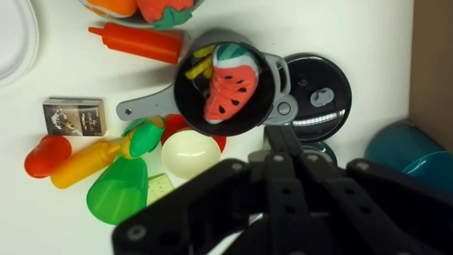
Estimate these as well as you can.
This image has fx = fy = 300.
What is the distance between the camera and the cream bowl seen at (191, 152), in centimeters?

43.7 centimeters

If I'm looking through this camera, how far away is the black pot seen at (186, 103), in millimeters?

367 millimeters

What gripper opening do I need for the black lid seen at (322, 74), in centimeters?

7.6 centimeters

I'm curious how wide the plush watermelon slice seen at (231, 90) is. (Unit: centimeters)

5.5 centimeters

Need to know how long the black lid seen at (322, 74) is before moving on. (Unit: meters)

0.114 meters

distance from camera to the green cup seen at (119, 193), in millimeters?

444 millimeters

